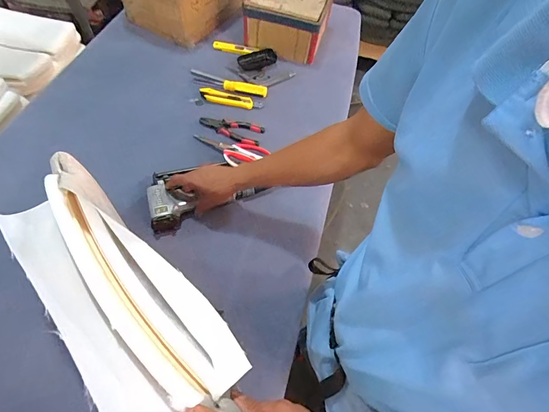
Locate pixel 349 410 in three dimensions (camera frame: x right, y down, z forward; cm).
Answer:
(10.0, 27.3, 44.3)

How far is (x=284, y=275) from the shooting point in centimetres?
65.0

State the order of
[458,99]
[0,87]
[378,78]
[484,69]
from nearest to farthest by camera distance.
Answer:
[484,69] < [458,99] < [378,78] < [0,87]

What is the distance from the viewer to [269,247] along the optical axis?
2.234ft

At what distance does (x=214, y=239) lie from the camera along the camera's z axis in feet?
2.189

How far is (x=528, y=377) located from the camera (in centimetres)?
20.5

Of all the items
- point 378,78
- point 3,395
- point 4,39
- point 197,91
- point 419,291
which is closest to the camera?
point 419,291

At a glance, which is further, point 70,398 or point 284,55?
point 284,55

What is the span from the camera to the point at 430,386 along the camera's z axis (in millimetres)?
292

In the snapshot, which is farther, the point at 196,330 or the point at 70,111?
the point at 70,111

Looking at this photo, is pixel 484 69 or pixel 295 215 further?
pixel 295 215

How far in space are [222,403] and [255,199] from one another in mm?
433

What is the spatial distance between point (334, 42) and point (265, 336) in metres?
0.863

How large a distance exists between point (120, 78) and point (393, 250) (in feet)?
2.627

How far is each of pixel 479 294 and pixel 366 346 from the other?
0.165 meters

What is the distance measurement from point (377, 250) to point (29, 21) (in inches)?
72.87

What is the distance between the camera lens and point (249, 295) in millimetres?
617

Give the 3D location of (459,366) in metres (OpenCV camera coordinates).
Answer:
(0.144, 0.125, 0.258)

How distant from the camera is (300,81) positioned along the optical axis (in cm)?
92.2

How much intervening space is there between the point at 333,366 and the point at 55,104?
793 millimetres

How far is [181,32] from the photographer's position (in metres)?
0.945

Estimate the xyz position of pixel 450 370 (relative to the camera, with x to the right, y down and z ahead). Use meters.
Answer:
(0.142, 0.133, 0.267)

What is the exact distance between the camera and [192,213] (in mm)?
672
